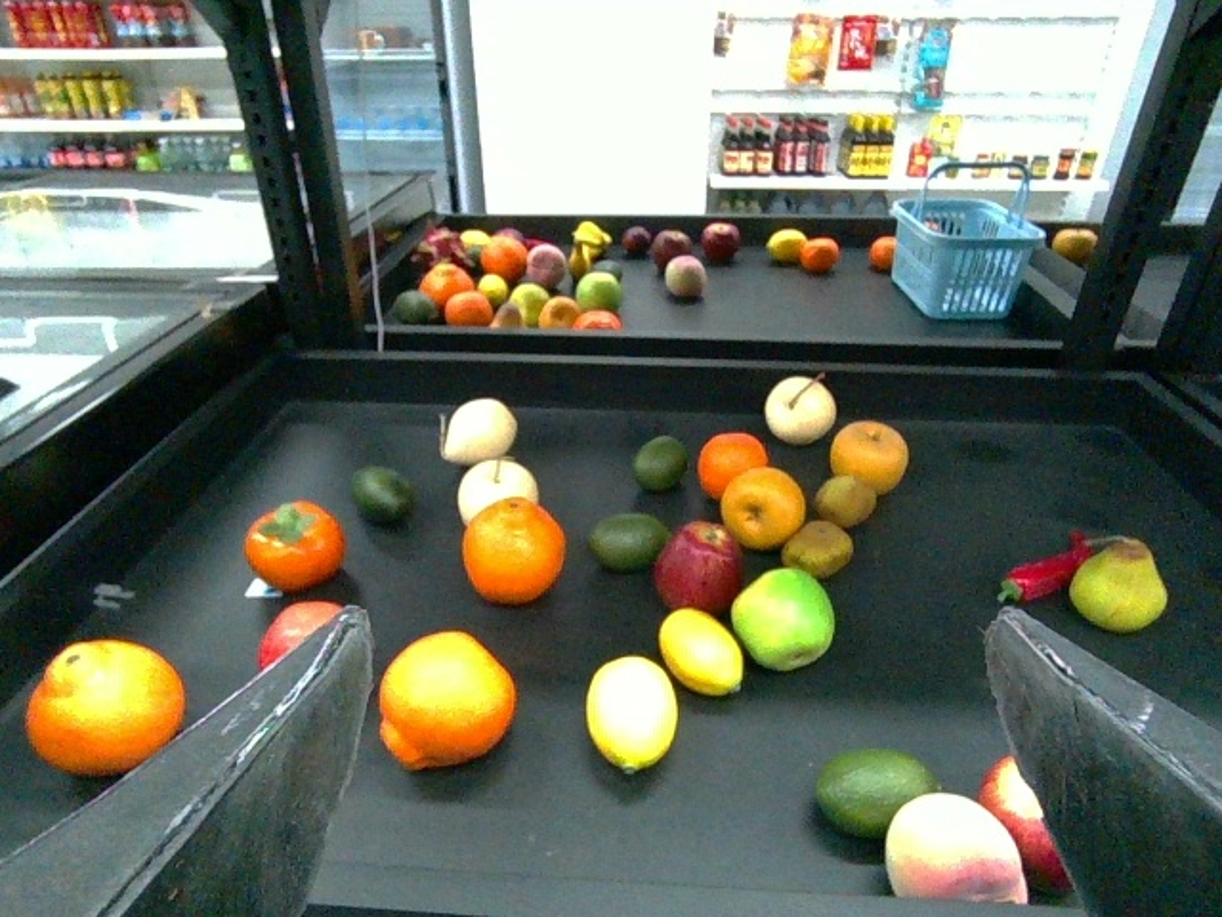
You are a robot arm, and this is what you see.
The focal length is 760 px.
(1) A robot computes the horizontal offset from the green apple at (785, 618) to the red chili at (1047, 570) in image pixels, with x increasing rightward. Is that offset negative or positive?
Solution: Positive.
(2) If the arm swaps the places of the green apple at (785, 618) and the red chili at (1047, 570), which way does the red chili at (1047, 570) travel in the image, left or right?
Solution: Left.
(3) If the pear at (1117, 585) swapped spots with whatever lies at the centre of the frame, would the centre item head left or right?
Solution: Right.
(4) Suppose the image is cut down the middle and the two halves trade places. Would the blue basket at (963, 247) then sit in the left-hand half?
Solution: Yes.
